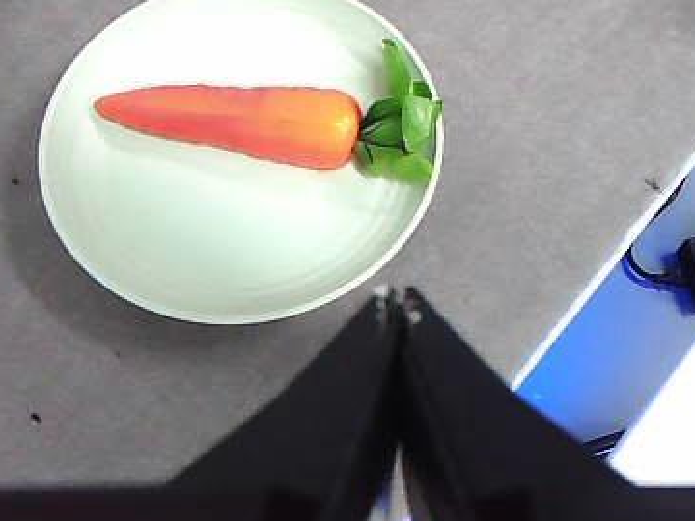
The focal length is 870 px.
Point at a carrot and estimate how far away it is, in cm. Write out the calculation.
Position in the image: (302, 128)
Opposite edges: (95, 103), (358, 132)
Apparent span = √((358 − 95)² + (132 − 103)²) = 265 px
Physical span ≈ 13.9 cm
Distance from the camera = focal length × physical span ÷ apparent span = 870 × 13.9 ÷ 265 = 45.6 cm
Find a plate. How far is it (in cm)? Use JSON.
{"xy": [203, 234], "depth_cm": 43.9}
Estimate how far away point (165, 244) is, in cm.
43.5
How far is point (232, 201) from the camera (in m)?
0.450
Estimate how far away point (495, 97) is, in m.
0.490
